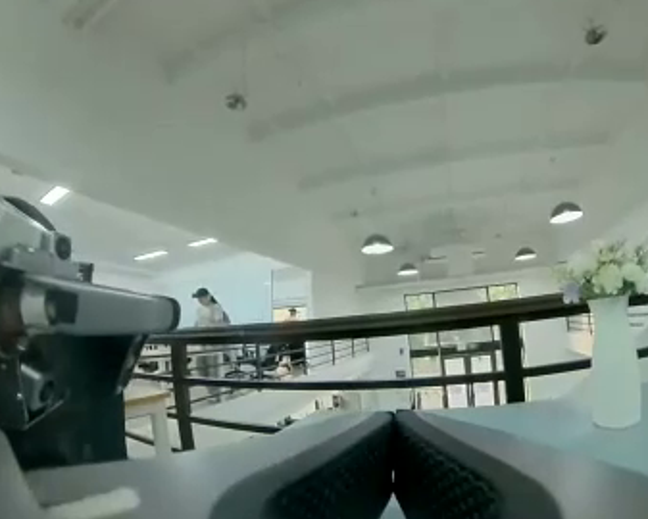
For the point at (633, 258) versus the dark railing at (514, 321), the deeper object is the dark railing at (514, 321).
